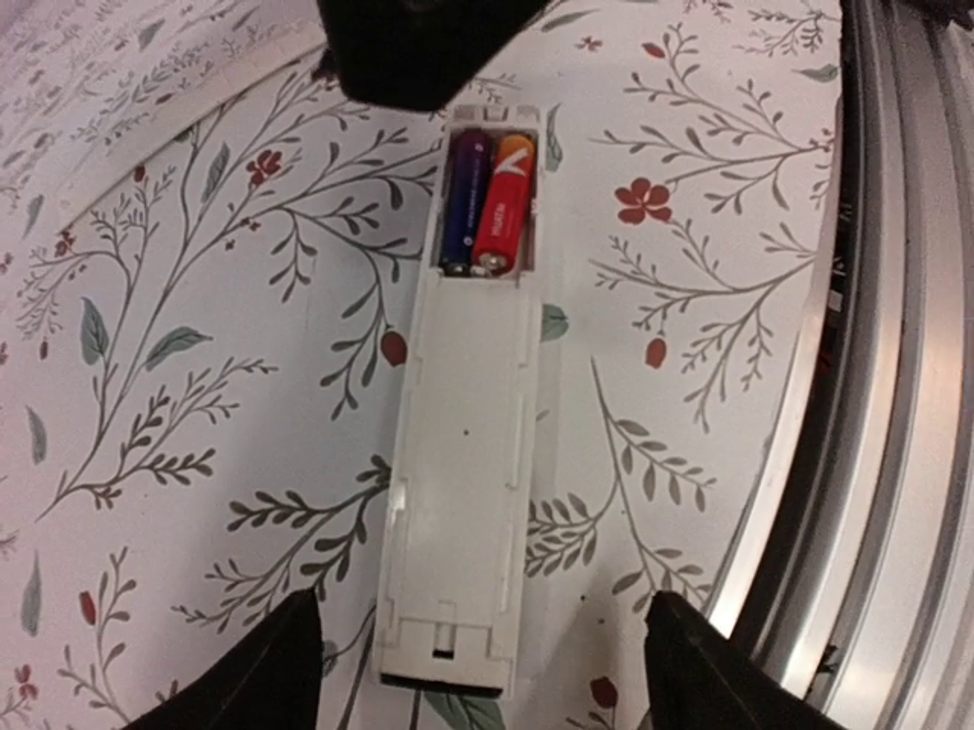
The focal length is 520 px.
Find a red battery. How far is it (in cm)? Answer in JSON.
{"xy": [506, 206], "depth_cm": 12.0}
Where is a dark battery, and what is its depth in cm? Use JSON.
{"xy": [464, 199], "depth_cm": 12.6}
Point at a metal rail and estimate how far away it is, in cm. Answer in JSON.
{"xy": [904, 382], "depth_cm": 12.1}
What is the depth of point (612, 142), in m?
0.157
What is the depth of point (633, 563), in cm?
11.5
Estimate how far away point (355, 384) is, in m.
0.137
